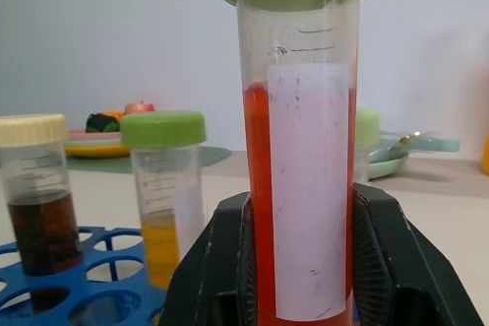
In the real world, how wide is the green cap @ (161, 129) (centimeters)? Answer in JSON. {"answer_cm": 1.4}
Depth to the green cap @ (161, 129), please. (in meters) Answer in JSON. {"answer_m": 0.148}
